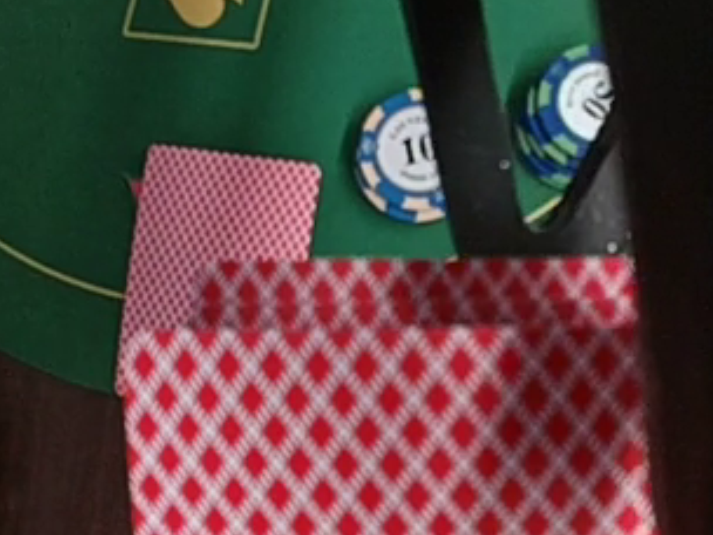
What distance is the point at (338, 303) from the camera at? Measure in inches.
3.0 inches

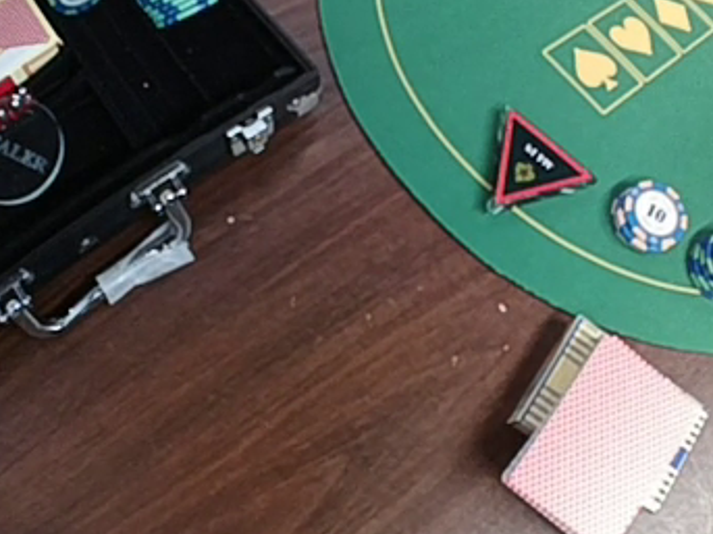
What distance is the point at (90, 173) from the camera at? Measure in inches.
14.0 inches

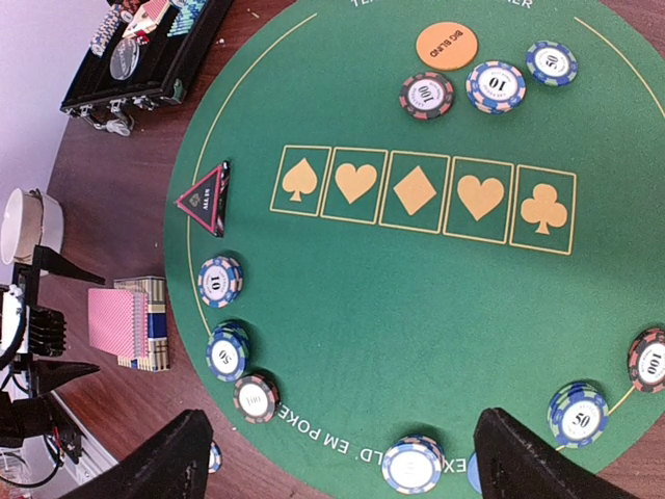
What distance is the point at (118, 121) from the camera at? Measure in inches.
14.8 inches

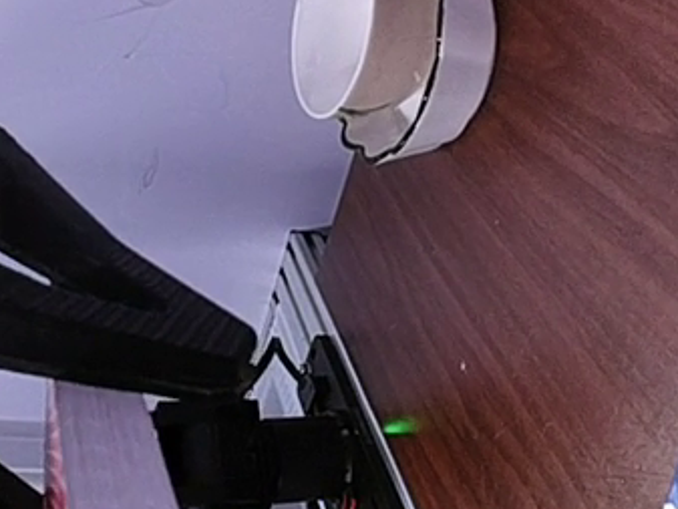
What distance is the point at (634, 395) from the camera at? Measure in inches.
10.2 inches

